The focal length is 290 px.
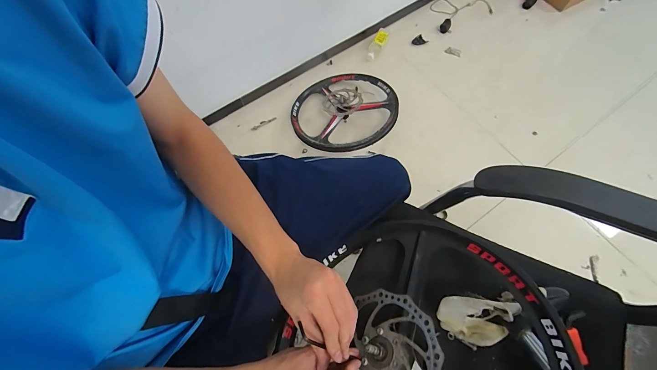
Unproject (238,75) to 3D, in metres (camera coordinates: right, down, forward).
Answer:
(-0.328, -0.402, 1.050)

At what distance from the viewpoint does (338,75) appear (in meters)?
1.246

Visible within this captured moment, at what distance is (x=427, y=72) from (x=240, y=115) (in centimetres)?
84.3

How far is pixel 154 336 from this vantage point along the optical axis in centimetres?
37.3

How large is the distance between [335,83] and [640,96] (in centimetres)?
135.2

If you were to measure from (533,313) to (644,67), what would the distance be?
64.32 inches

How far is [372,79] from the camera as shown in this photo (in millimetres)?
1191

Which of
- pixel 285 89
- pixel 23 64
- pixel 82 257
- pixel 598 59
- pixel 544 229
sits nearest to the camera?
pixel 23 64

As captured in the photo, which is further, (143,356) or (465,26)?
(465,26)

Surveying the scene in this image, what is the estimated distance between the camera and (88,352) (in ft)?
0.986

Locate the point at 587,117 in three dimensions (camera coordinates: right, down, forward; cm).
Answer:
(123.2, -32.2, 136.4)

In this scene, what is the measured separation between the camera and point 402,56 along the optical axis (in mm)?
1306

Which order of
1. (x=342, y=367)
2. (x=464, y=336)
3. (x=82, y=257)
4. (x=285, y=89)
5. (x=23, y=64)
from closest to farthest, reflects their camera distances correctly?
(x=23, y=64) → (x=82, y=257) → (x=342, y=367) → (x=464, y=336) → (x=285, y=89)

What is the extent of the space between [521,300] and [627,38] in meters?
1.712

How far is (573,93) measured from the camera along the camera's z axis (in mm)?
1411

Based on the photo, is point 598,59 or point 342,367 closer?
point 342,367

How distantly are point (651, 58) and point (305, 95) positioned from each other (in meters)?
1.548

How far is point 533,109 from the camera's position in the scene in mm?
1470

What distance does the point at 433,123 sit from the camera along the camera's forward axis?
117.4 cm

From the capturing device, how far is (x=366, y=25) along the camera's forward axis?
137.8 cm

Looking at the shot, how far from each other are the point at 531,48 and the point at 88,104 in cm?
185.2

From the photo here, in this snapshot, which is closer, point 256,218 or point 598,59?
point 256,218

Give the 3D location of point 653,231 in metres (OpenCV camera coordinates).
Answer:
(0.364, 0.052, 0.320)
